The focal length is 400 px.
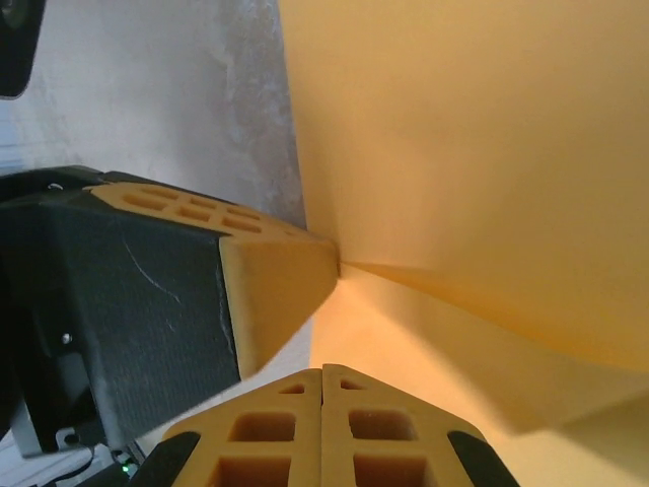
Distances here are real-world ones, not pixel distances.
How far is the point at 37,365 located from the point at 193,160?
9.9cm

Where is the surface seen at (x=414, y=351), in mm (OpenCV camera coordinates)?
(25, 29, 106)

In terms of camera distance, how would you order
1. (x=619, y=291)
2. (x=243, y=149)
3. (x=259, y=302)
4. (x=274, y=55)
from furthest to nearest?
(x=243, y=149), (x=274, y=55), (x=259, y=302), (x=619, y=291)

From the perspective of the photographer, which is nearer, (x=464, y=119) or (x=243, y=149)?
(x=464, y=119)

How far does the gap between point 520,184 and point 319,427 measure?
0.188 ft

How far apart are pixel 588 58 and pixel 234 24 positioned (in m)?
0.100

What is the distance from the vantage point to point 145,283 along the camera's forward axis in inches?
3.34

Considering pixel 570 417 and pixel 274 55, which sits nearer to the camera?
pixel 570 417

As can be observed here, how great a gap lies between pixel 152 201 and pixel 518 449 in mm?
105

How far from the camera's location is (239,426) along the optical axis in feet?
0.230

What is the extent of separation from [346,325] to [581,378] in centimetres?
6.3

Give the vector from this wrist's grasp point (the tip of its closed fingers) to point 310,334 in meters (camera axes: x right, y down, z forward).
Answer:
(-0.005, -0.001, 0.045)

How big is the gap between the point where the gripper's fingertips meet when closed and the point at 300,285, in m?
0.025

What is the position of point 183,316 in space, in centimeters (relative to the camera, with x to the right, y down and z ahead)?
(-3.1, 1.6, 8.8)

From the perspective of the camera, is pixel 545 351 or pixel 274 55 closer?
pixel 545 351

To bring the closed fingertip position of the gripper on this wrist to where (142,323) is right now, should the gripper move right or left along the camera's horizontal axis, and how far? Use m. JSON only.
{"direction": "left", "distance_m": 0.040}

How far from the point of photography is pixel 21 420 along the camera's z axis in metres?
0.091

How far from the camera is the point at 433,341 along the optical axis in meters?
0.101

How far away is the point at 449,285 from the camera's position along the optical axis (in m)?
0.093

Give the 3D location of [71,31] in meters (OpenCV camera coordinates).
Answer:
(-0.149, -0.125, 0.236)

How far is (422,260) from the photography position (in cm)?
9.6

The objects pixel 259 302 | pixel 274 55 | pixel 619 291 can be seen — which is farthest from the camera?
pixel 274 55

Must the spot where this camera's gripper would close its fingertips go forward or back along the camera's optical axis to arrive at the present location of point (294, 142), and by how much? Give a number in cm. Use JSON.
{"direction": "forward", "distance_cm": 2.5}

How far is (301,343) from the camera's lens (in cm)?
14.5

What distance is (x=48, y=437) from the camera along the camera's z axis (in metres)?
0.095

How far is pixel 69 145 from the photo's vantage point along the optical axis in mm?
307

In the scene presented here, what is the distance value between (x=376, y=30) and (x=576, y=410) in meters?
0.090
